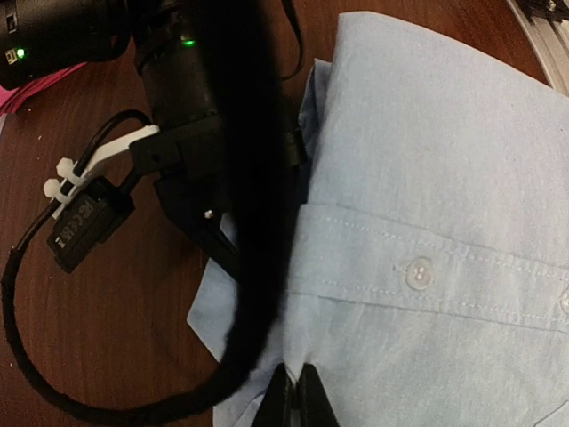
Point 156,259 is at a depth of 8.0 inches.
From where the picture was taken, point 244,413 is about 6.3 inches away.
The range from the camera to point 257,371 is 6.5 inches.
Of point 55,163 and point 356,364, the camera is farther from point 55,163.
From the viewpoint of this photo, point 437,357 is 4.5 inches away.
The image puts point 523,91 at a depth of 5.8 inches.
